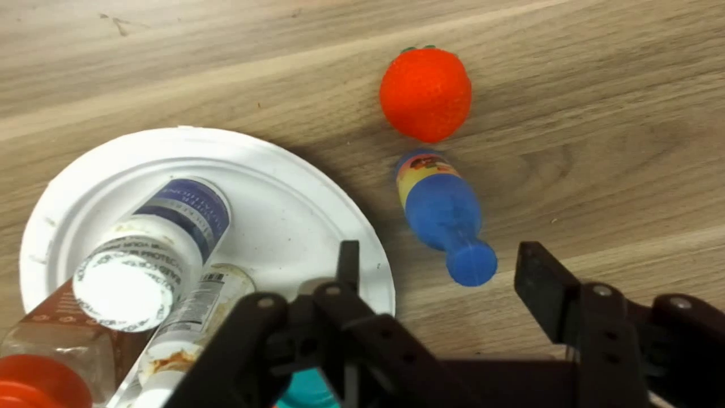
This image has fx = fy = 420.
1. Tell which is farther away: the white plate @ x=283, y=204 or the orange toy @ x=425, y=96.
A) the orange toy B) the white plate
B)
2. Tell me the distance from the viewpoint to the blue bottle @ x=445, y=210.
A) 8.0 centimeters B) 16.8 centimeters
B)
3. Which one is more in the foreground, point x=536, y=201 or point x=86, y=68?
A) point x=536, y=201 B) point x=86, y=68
B)
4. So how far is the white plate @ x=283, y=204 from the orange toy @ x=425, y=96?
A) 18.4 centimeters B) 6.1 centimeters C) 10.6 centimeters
C)
